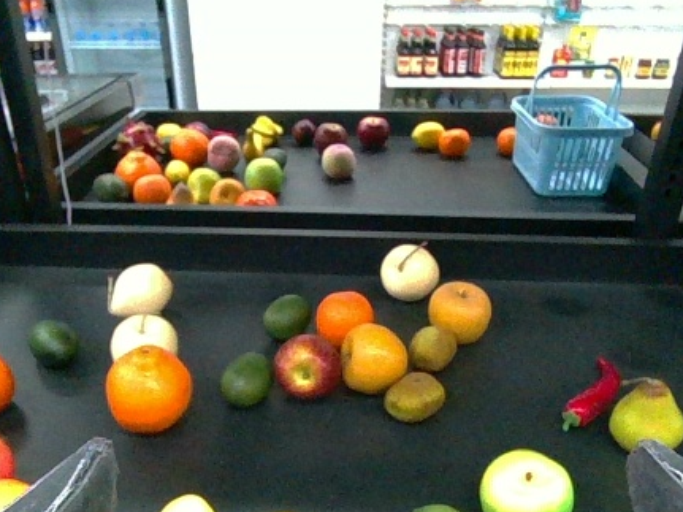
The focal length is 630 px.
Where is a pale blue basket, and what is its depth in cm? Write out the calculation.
Position in the image: (566, 159)
Opposite edges: (518, 132), (633, 128)
Size in the image = √((633 - 518)² + (132 - 128)²) = 115 px
True size ≈ 22.5 cm
Distance from the camera = focal length · true size / size in the image = 630 · 22.5 / 115 = 123.3 cm
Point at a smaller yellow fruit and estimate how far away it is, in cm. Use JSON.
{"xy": [427, 135], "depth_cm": 150.2}
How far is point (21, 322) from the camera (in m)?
0.925
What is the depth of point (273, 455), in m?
0.691
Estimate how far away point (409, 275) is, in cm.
93.4
